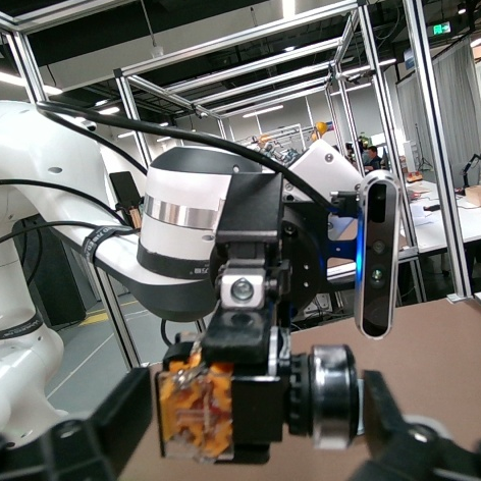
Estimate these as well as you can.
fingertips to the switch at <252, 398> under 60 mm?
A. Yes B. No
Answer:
A.
